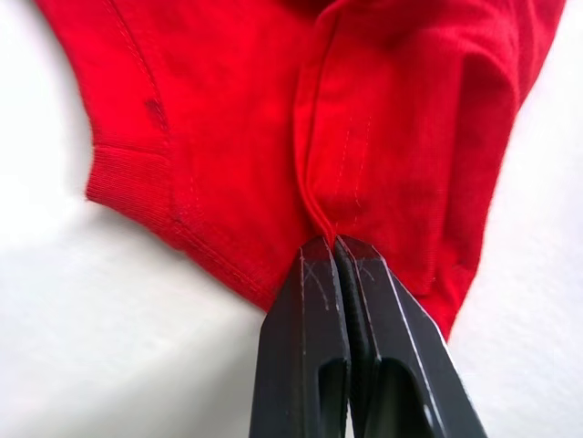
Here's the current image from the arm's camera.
Input: How far apart, point to point, are pixel (x=349, y=182) and the red cloth at (x=383, y=137)?
Output: That's roughly 0.017 metres.
Input: Estimate the real-world distance between pixel (x=138, y=333) and pixel (x=87, y=325).
Output: Roughly 0.012 metres.
Input: Pixel (x=134, y=108) from pixel (x=180, y=210), distance?
Output: roughly 0.030 metres
Input: What is the distance between pixel (x=278, y=169) and pixel (x=381, y=167), measured point to point?
Output: About 0.029 metres apart.
Input: Compute the depth of pixel (x=349, y=182) in camera coordinates.
Output: It's about 0.100 metres away.
Input: How far into the scene is pixel (x=381, y=167), counting from the camera?
Output: It's roughly 0.100 metres from the lens.
Input: Could you estimate how far the red cloth at (x=383, y=137) is from the camera?
Output: Maybe 0.102 metres.
